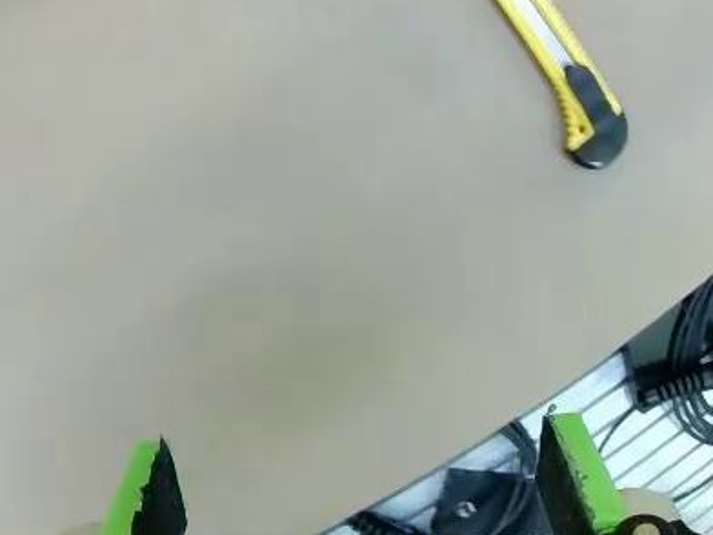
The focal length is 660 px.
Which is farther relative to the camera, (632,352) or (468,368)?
(632,352)

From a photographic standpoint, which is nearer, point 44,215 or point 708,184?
point 44,215

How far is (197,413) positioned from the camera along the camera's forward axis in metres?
0.334

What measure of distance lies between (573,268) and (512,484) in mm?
253

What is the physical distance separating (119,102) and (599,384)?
430 millimetres

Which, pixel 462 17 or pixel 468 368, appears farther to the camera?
pixel 468 368

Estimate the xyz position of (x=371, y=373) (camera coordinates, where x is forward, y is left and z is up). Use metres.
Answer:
(0.340, -0.008, -0.055)

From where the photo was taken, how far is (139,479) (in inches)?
4.67

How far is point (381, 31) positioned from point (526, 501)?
396 mm

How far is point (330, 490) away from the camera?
1.160ft

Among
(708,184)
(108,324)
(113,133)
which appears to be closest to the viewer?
(113,133)

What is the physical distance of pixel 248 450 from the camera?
1.122 feet

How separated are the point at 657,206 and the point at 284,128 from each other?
0.207 m

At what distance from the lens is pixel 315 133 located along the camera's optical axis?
30.8 centimetres

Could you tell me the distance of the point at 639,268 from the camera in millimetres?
346

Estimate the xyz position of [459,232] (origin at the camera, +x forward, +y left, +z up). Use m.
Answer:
(0.328, -0.052, 0.018)

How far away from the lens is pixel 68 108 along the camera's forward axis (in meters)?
0.290

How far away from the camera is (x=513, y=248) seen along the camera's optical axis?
33.4cm

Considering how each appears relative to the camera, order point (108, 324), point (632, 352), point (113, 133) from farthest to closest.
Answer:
point (632, 352) > point (108, 324) > point (113, 133)

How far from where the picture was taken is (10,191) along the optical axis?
0.970 ft

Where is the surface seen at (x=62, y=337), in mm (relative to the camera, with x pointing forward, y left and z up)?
(316, 151, -37)

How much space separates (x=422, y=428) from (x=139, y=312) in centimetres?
16.3

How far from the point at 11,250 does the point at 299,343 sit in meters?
0.155
